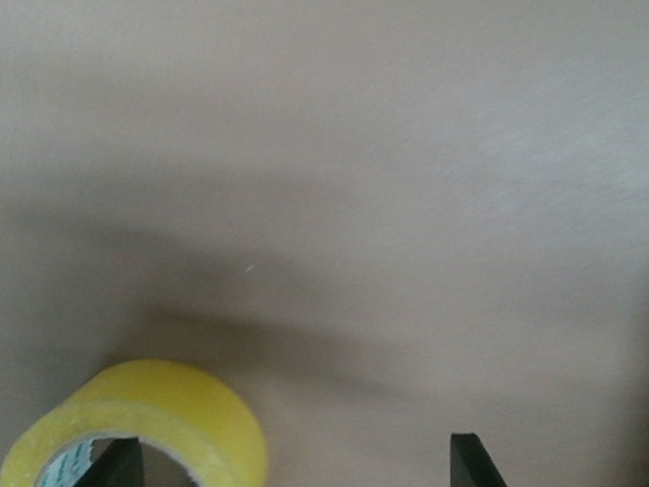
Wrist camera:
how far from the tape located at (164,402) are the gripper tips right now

8.0 centimeters

